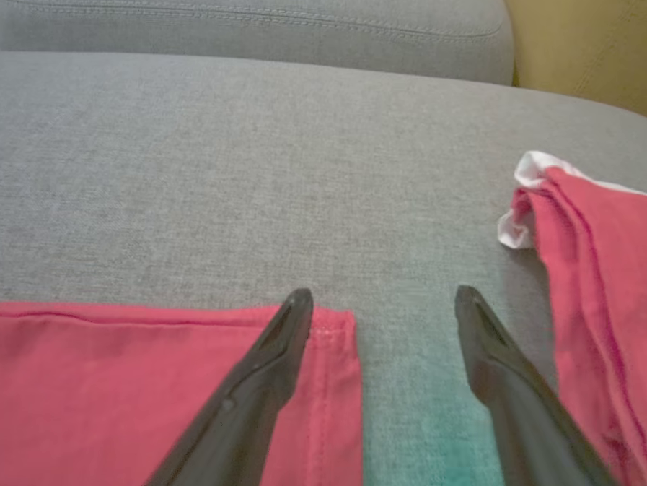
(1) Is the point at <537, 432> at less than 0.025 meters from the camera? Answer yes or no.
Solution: No
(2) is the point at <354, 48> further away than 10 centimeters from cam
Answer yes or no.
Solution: Yes
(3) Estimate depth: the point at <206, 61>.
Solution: 24.6 centimeters
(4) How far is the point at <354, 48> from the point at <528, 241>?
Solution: 28.7 centimeters
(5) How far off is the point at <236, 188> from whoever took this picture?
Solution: 16.8 centimeters
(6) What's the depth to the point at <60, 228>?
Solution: 15.3 centimeters
